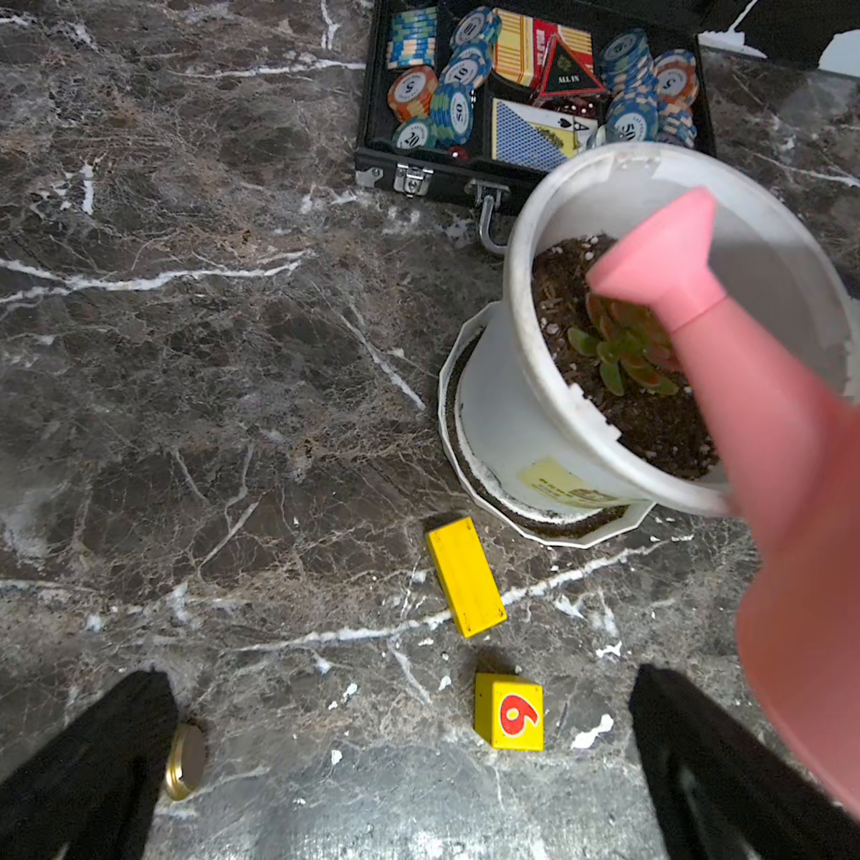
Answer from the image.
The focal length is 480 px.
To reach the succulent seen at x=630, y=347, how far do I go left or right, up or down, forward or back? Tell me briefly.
Approximately 113 millimeters right, 10 millimeters up and 163 millimeters forward.
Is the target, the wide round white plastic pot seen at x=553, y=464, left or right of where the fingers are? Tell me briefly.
Going by the photo, right.
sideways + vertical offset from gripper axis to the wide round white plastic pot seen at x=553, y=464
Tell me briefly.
The gripper should go 74 millimeters right and 36 millimeters down.
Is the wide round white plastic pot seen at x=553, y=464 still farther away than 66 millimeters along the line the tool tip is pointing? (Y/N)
Y
